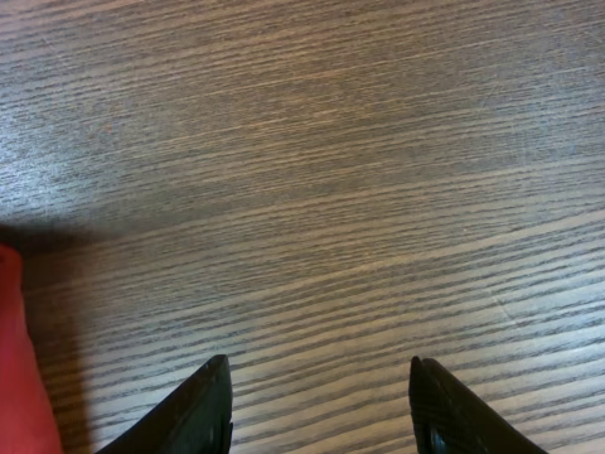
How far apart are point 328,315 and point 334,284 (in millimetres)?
14

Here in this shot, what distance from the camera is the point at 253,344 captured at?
0.575 ft

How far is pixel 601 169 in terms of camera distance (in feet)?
0.52

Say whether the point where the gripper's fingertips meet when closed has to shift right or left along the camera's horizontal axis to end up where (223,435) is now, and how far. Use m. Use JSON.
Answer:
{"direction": "left", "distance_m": 0.023}

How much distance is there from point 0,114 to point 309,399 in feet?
0.55

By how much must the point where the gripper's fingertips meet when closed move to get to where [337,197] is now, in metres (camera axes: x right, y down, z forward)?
(0.008, -0.046, 0.069)

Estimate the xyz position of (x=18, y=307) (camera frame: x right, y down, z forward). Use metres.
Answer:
(-0.103, 0.029, 0.155)

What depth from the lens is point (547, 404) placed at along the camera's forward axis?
6.94 inches

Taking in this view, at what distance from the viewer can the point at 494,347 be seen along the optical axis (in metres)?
0.17

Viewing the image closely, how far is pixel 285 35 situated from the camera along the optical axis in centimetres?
15.5

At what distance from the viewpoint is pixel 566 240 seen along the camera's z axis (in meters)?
0.16

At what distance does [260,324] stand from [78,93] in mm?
115

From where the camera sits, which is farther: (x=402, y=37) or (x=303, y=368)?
(x=303, y=368)

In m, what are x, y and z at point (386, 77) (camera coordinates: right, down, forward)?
(0.033, -0.058, 0.156)

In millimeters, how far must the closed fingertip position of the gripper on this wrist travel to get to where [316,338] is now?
80

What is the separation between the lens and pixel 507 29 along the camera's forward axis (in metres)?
0.15

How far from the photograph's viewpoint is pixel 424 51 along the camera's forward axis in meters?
0.15

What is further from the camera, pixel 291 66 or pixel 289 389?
pixel 289 389

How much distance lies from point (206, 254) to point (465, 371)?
0.12m

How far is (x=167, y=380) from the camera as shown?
0.588 feet

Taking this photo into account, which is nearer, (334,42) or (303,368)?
(334,42)

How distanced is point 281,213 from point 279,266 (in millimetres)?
22

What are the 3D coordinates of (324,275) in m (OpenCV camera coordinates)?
(0.009, 0.020, 0.169)

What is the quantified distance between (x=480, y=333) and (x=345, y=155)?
96 mm

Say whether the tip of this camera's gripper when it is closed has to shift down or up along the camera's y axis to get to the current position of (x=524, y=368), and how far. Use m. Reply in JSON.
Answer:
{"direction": "down", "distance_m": 0.028}
